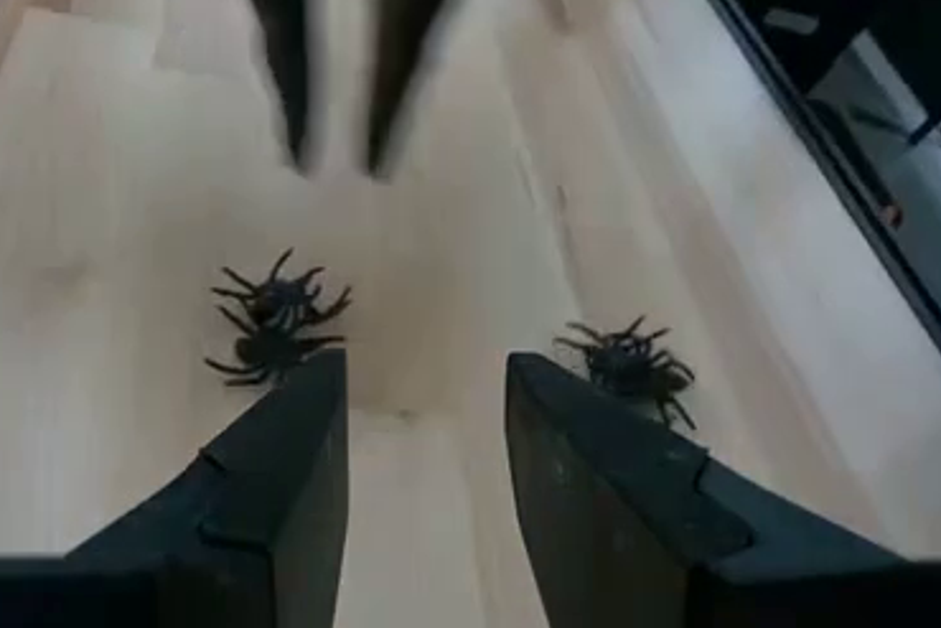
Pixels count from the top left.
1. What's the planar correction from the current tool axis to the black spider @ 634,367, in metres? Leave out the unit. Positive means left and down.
-0.068, 0.056
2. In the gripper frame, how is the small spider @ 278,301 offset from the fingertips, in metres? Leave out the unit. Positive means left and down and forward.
0.031, 0.032, 0.100
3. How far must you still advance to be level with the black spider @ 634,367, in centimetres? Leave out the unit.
10.9
